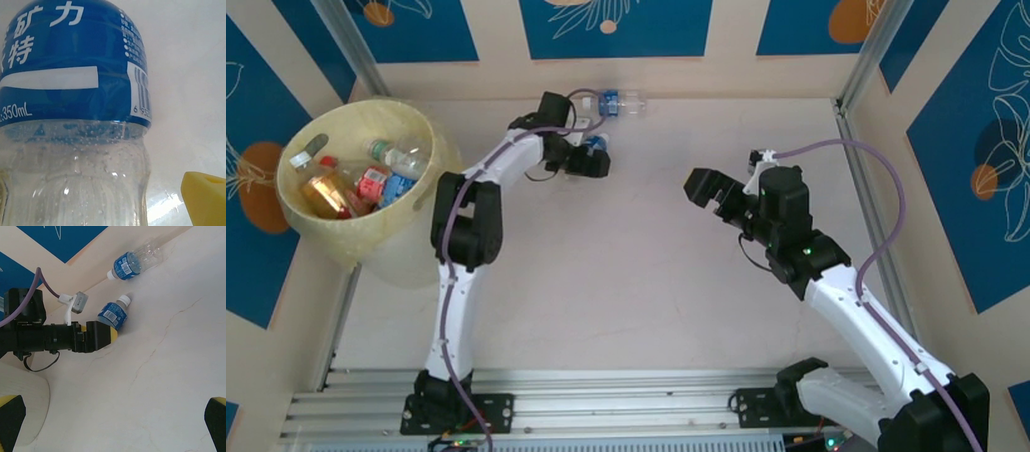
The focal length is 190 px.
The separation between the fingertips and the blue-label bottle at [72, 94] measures 5.7 centimeters.
